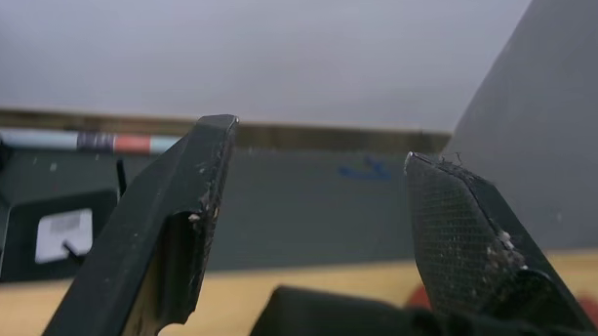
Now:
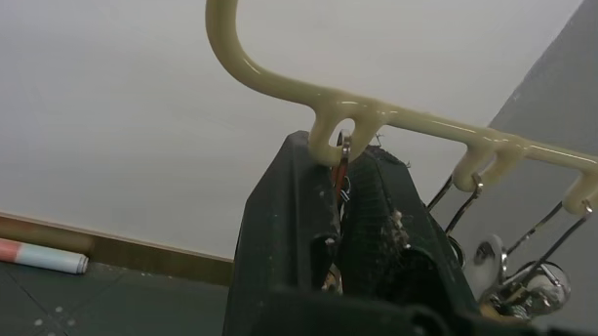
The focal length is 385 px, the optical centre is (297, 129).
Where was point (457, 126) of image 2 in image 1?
moved
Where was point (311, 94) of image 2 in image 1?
moved
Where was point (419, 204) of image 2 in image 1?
on the gripper
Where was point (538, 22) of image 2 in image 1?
out of view
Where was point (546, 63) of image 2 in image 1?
out of view
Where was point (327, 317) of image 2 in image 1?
on the gripper
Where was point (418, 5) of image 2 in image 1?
out of view
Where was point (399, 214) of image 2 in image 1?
on the gripper
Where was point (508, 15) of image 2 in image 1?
out of view
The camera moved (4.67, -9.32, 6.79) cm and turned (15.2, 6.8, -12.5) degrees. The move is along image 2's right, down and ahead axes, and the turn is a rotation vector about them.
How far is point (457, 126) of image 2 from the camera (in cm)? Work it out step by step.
Same point in image 1: it moved, so can't triangulate
Depth by eye: about 8.2 cm
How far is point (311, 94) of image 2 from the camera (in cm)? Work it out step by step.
Same point in image 1: it moved, so can't triangulate
Depth by eye: about 7.3 cm
